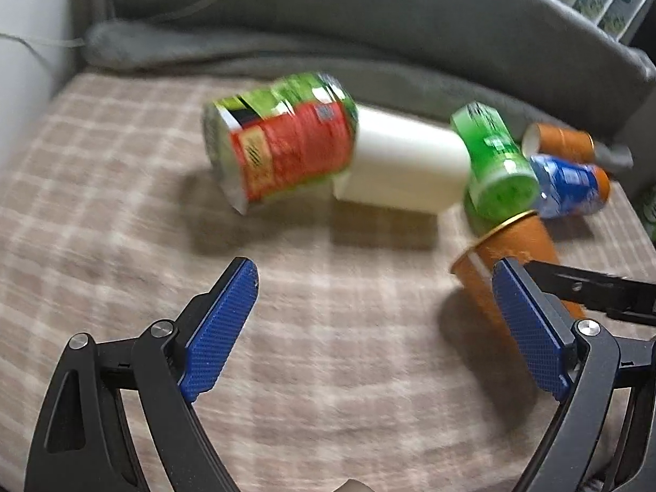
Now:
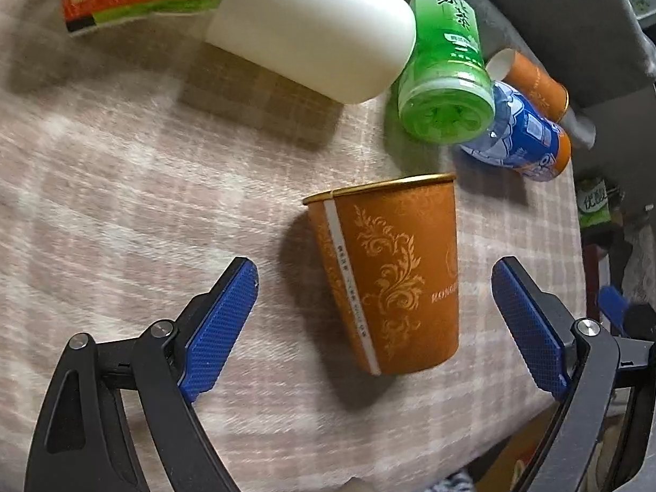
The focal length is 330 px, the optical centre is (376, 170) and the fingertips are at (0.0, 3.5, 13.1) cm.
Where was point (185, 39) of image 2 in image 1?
[318, 200]
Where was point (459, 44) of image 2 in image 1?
[497, 144]
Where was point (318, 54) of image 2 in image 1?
[414, 188]
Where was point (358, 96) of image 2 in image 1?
[445, 206]
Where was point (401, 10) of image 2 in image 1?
[453, 142]
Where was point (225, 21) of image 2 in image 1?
[351, 183]
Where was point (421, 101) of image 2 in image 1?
[487, 193]
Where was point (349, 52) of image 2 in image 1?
[433, 181]
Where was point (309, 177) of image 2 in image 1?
[433, 267]
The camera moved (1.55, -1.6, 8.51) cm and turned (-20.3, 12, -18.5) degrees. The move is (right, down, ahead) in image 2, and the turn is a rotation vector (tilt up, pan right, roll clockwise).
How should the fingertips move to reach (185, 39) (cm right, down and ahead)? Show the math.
Match in image 1: (318, 200)
Lens distortion: too large to triangulate
Depth ≈ 14.5 cm
Right of the camera ≈ -10.3 cm
Down from the camera ≈ -7.0 cm
Offset = (right, down, depth) - fingertips = (-10.3, -7.0, 14.5) - (0.0, 3.5, 13.1) = (-10.3, -10.5, 1.4) cm
Between the fingers? no
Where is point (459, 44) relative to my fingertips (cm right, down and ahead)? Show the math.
Match in image 1: (497, 144)
Lens distortion: too large to triangulate
Depth ≈ 20.3 cm
Right of the camera ≈ 5.6 cm
Down from the camera ≈ -8.4 cm
Offset = (right, down, depth) - fingertips = (5.6, -8.4, 20.3) - (0.0, 3.5, 13.1) = (5.6, -11.9, 7.2) cm
Between the fingers? no
